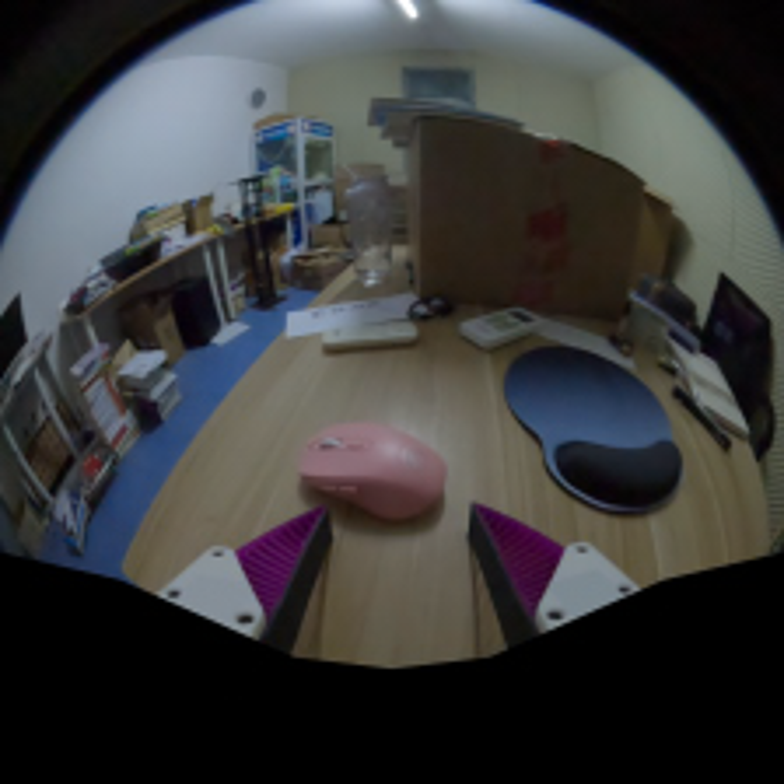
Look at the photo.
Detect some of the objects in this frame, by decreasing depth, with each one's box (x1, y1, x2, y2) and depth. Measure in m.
large cardboard box: [312, 224, 346, 248]; 2.815 m
large cardboard box: [182, 196, 214, 234]; 1.706 m
large cardboard box: [119, 294, 186, 368]; 1.446 m
white paper sheet: [287, 294, 416, 336]; 0.469 m
clear plastic bottle: [346, 175, 392, 287]; 0.458 m
white paper sheet: [536, 315, 637, 371]; 0.408 m
large cardboard box: [406, 119, 665, 318]; 0.380 m
white calculator: [458, 308, 539, 350]; 0.376 m
dark blue mouse pad: [504, 346, 682, 514]; 0.246 m
pink computer mouse: [301, 424, 448, 522]; 0.193 m

